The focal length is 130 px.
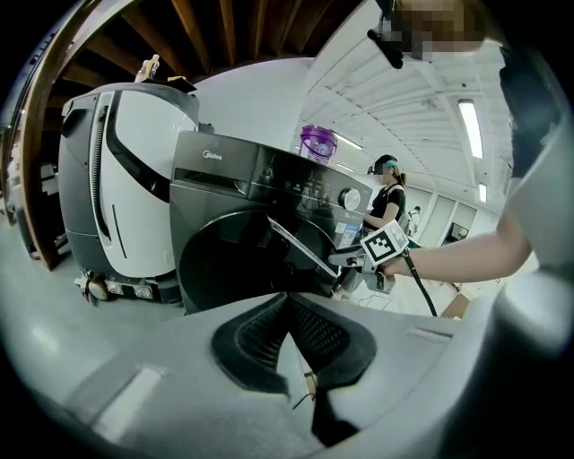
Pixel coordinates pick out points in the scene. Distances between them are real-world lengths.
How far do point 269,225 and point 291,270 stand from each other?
0.15 metres

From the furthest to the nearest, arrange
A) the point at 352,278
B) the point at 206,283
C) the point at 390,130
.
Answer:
1. the point at 390,130
2. the point at 352,278
3. the point at 206,283

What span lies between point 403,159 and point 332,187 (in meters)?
4.78

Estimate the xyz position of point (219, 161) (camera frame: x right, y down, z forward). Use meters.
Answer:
(-0.152, -0.153, 0.270)

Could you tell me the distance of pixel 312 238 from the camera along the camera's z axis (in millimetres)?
363

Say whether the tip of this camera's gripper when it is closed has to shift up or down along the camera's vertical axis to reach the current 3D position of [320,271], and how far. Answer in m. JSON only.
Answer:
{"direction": "down", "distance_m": 0.079}

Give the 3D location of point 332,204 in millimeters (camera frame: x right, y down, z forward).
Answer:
(132, -69, 371)

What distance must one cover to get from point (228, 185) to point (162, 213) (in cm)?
39.5

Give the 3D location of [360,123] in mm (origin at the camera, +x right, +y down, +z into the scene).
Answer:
(1702, -2438, 2405)

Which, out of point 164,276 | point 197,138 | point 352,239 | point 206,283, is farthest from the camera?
point 164,276

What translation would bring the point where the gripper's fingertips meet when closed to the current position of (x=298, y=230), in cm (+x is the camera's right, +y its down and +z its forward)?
(2.3, -4.8, 23.5)

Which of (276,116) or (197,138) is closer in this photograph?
(197,138)

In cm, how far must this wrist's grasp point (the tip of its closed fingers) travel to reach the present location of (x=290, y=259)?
25.5

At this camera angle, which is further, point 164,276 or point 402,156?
point 402,156

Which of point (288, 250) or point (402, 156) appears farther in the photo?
point (402, 156)

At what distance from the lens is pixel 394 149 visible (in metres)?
2.79

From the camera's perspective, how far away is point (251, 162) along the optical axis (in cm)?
28.4

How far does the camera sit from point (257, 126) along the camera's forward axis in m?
1.36

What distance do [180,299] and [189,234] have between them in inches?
22.34

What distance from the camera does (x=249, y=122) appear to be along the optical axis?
130.5 centimetres

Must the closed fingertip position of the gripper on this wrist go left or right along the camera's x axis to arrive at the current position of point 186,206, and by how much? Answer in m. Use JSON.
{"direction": "left", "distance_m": 0.263}

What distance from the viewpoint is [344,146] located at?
384.9cm

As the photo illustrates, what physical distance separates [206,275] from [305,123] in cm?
447.3

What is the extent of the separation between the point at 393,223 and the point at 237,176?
0.36m

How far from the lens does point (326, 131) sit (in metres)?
0.45

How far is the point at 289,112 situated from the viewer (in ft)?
4.54

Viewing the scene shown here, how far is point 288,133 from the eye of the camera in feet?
4.93
